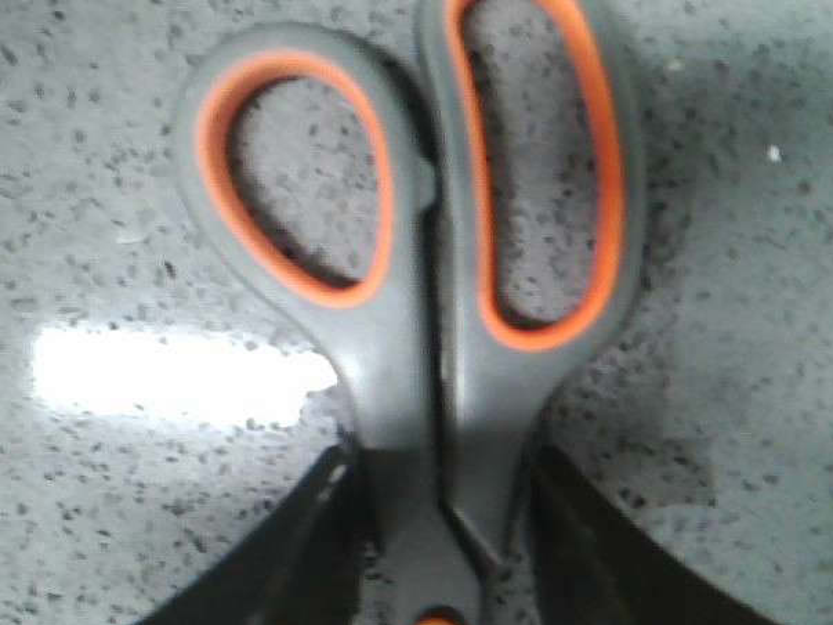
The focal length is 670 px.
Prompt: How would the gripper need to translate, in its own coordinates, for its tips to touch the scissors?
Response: left: 0.0 centimetres, up: 2.0 centimetres, forward: 0.1 centimetres

